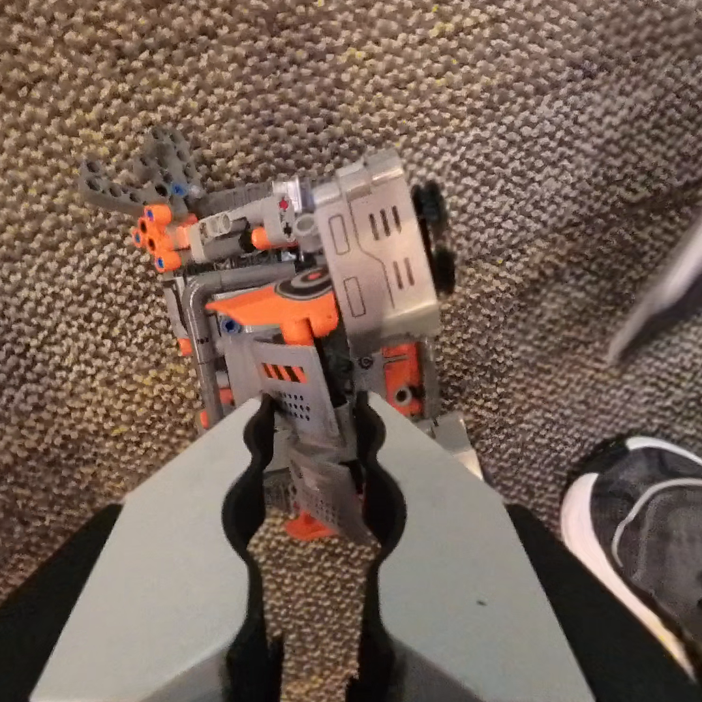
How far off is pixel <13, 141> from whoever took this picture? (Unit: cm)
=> 27.6 cm.
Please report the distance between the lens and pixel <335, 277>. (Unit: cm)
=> Maybe 14.0 cm.
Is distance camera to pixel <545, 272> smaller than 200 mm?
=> no
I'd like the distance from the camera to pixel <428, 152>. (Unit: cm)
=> Roughly 33.2 cm.
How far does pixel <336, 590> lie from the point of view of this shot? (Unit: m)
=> I'd say 0.352 m.
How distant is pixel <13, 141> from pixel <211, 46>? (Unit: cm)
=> It comes to 11.0 cm.
